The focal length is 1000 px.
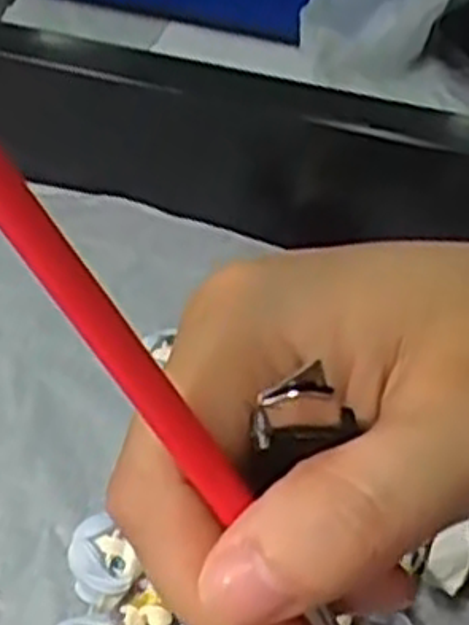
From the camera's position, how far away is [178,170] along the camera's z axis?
35.6cm

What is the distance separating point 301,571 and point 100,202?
26.0 centimetres

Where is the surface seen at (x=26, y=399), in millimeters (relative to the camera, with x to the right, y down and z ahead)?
(-77, 32, 364)

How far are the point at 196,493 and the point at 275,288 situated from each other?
0.116 feet

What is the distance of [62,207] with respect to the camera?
388 millimetres

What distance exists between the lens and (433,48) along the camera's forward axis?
453 millimetres

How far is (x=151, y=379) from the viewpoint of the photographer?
0.474ft

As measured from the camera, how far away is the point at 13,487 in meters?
0.343

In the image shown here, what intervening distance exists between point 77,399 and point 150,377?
0.223 meters

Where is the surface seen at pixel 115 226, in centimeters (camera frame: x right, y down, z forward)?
(-4.6, -3.3, 38.7)

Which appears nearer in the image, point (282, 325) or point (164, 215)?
point (282, 325)

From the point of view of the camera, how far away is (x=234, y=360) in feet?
0.511

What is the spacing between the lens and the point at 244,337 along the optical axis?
0.515ft

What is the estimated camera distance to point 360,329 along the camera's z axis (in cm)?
16.0

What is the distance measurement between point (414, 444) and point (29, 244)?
0.061m

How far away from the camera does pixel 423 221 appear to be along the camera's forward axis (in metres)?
0.371

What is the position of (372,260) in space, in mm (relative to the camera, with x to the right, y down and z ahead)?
(23, -9, 173)

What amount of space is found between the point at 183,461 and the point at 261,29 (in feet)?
1.150

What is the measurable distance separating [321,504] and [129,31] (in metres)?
0.393

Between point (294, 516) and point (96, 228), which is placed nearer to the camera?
point (294, 516)
